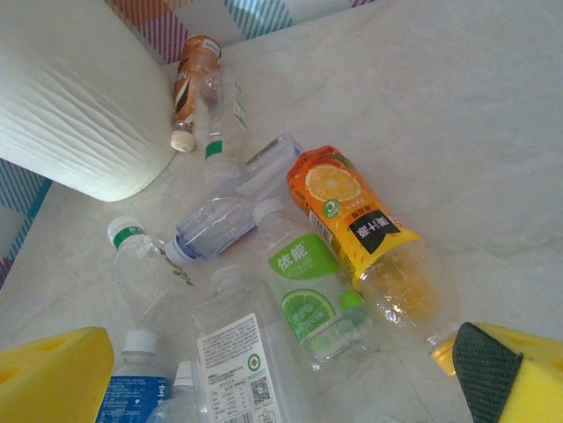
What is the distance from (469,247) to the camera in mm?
276

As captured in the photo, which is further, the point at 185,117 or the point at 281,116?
the point at 185,117

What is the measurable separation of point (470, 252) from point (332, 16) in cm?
37.0

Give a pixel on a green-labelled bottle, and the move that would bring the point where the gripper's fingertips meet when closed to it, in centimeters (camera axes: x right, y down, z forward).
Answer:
(308,286), offset (2.2, 2.1, 17.1)

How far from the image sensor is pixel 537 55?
31.6 cm

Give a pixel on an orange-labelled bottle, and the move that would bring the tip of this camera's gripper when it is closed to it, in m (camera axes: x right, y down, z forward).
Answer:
[361, 225], offset (0.062, -0.026, 0.168)

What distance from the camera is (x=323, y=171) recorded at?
0.973ft

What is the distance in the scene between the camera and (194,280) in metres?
0.391

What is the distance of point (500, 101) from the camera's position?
12.32 inches

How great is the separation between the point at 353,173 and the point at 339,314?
0.119 m

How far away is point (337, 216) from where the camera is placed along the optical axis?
0.901 ft

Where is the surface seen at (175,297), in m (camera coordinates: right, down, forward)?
(-0.101, 0.084, 0.341)

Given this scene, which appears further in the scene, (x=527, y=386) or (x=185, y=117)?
(x=185, y=117)

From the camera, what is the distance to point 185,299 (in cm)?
35.7

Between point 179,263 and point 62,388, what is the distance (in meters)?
0.302

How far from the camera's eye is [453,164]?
12.18 inches

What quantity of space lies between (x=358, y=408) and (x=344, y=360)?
3.5 cm

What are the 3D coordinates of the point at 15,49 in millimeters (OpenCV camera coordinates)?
(-246, -152, 321)

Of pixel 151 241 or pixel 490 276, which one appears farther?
pixel 151 241
